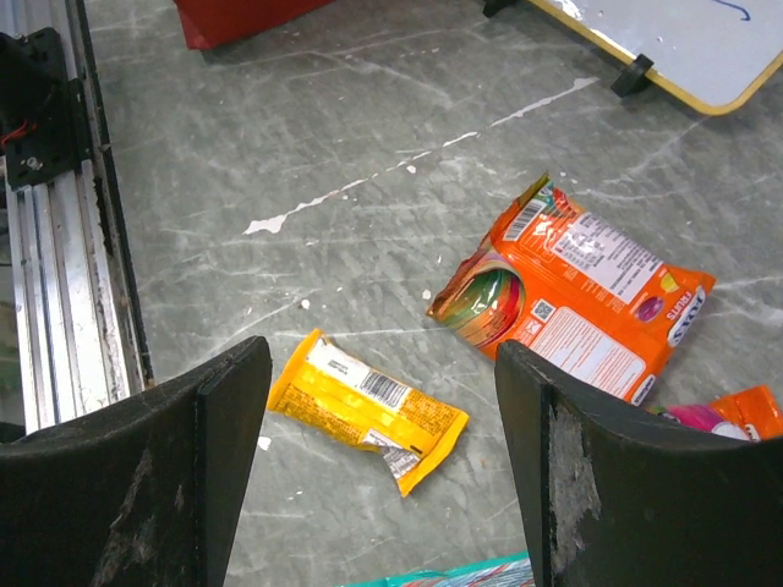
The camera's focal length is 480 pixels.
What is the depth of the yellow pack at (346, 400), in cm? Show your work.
True span ≈ 12.8 cm
Edge pixels: (286, 363), (443, 460)
Span in the image = √((443 − 286)² + (460 − 363)²) = 185 px
Distance = focal length × true span / span in the image = 480 × 12.8 / 185 = 33.2 cm
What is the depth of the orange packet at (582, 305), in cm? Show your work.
True span ≈ 14.0 cm
Edge pixels: (481, 243), (668, 358)
Span in the image = √((668 − 481)² + (358 − 243)²) = 220 px
Distance = focal length × true span / span in the image = 480 × 14.0 / 220 = 30.5 cm
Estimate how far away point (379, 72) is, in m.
0.445
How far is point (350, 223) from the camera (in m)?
0.396
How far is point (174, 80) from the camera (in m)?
0.485
